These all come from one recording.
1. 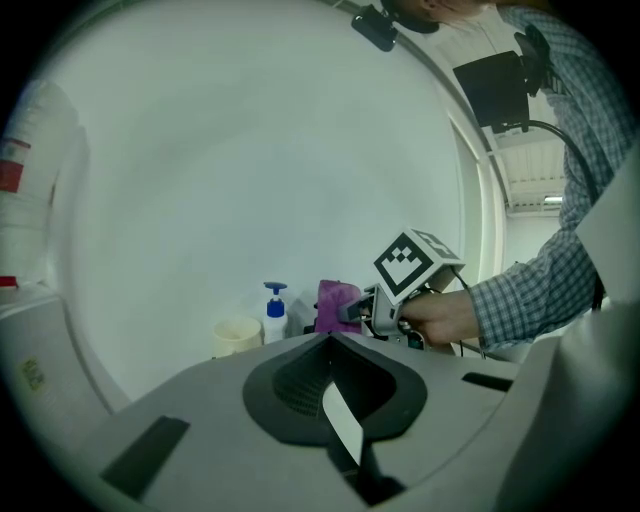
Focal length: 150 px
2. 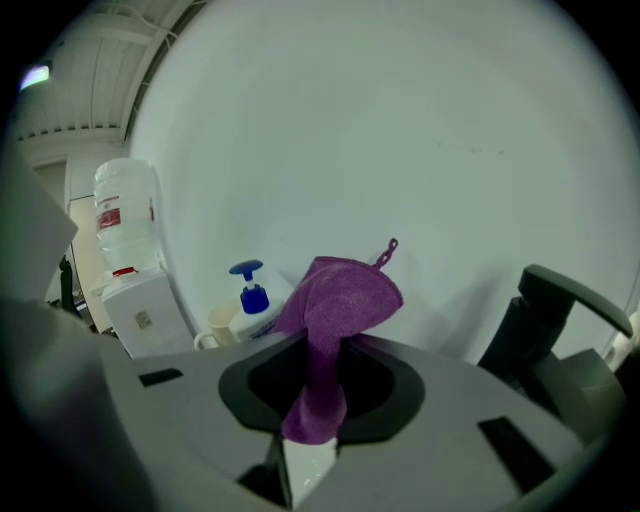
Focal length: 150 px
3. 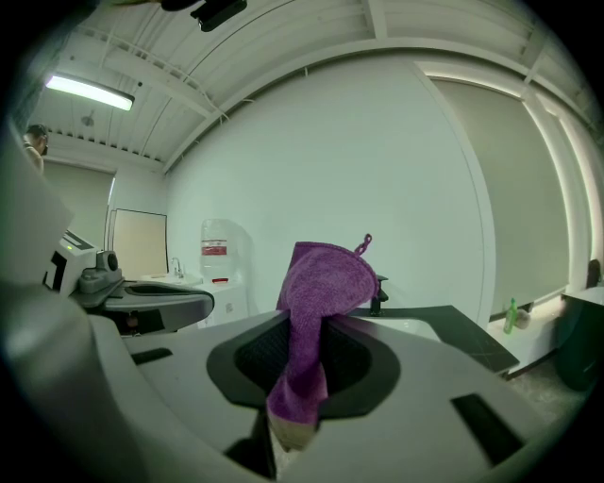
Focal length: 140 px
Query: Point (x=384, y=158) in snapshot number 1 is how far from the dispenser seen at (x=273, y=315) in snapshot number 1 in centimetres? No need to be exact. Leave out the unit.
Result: 50
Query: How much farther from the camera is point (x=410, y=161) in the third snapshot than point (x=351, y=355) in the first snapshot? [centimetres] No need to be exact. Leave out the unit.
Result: 54
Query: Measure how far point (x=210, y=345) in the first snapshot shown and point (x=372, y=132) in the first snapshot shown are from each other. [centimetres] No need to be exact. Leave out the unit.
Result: 69
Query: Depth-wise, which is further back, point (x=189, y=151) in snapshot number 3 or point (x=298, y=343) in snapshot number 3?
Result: point (x=189, y=151) in snapshot number 3
